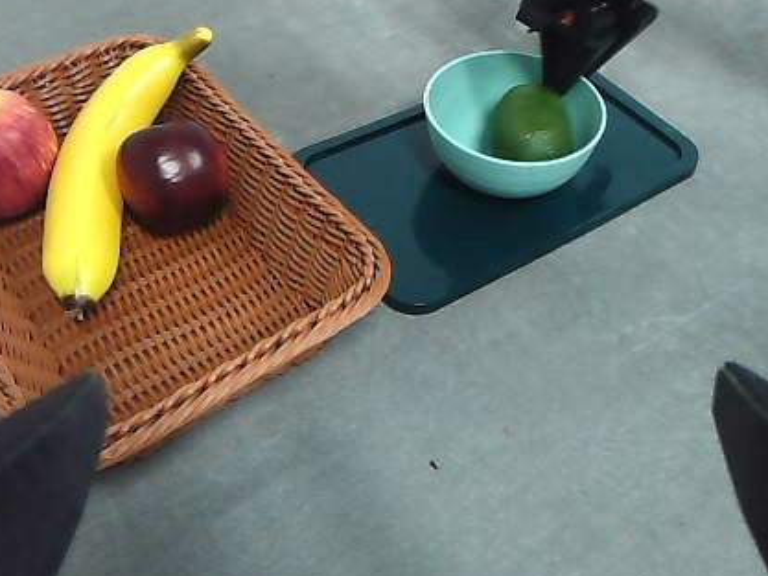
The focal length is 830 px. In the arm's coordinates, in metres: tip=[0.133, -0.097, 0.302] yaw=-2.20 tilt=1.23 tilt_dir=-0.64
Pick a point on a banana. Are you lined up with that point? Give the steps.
Banana: pixel (81, 218)
Spot straight below the gripper: below the image
Gap right in the image ≈ -0.182 m
Gap up in the image ≈ 0.277 m
Image right, in the arm's axes = (cos(yaw), sin(yaw)) = (cos(-2.20), sin(-2.20)) = (-0.589, -0.808)
Image up, in the arm's axes = (-sin(yaw), cos(yaw)) = (0.808, -0.589)
Move = gap right × image right + gap up × image up = -0.182 × (-0.589, -0.808) + 0.277 × (0.808, -0.589) = (0.331, -0.016) m
New position = tip + move = (0.133, -0.097) + (0.331, -0.016) = (0.464, -0.113) m
Distance to move = √(0.331² + (-0.016)²) = 0.331 m
Lined up (within 0.02 m)? 0.331 ≥ 0.02, so no
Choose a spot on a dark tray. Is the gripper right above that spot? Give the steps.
Dark tray: pixel (450, 236)
Spot straight below the gripper: below the image
Gap right in the image ≈ 0.029 m
Gap up in the image ≈ 0.315 m
Image right, in the arm's axes = (cos(yaw), sin(yaw)) = (cos(-2.20), sin(-2.20)) = (-0.589, -0.808)
Image up, in the arm's axes = (-sin(yaw), cos(yaw)) = (0.808, -0.589)
Move = gap right × image right + gap up × image up = 0.029 × (-0.589, -0.808) + 0.315 × (0.808, -0.589) = (0.237, -0.209) m
New position = tip + move = (0.133, -0.097) + (0.237, -0.209) = (0.370, -0.306) m
Distance to move = √(0.237² + (-0.209)²) = 0.316 m
Lined up (within 0.02 m)? 0.316 ≥ 0.02, so no
